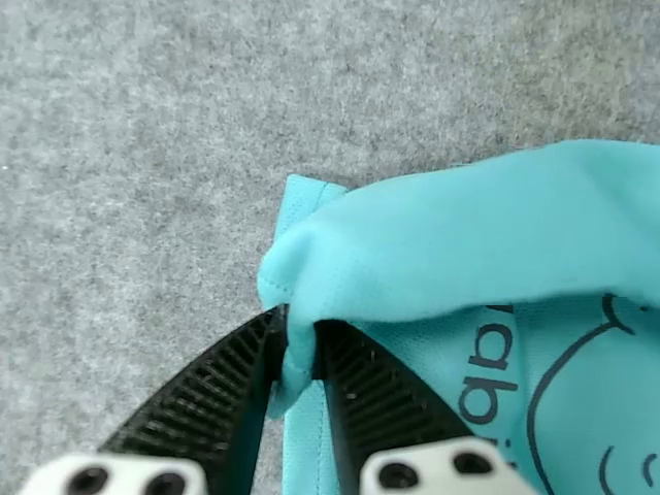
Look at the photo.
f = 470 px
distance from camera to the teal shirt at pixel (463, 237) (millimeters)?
Around 123 mm
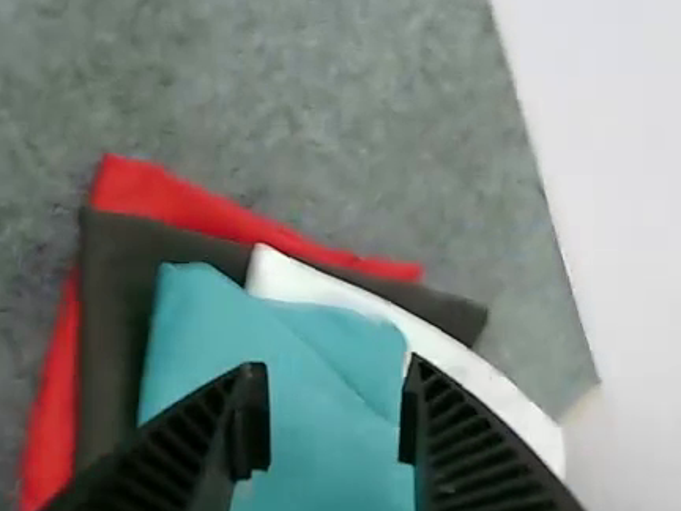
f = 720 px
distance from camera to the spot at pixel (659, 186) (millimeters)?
Around 462 mm
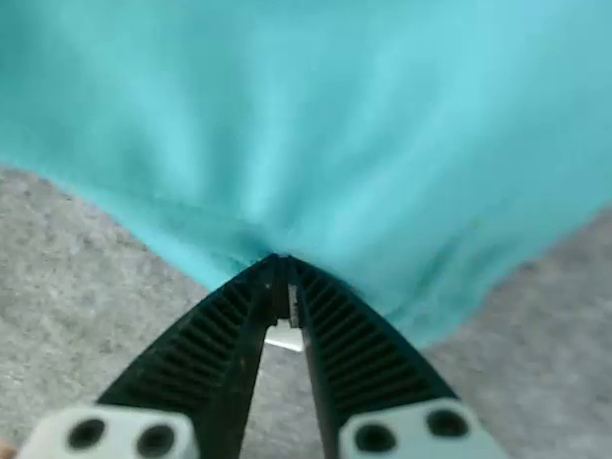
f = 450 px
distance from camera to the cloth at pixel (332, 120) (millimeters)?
Around 112 mm
